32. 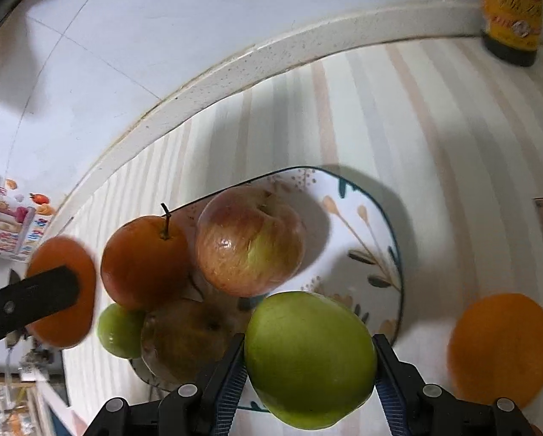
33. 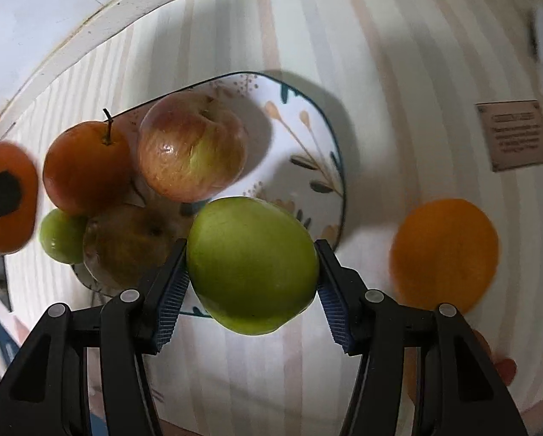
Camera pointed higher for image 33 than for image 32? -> no
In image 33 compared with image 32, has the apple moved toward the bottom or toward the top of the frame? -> toward the top
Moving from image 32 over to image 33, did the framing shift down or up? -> down
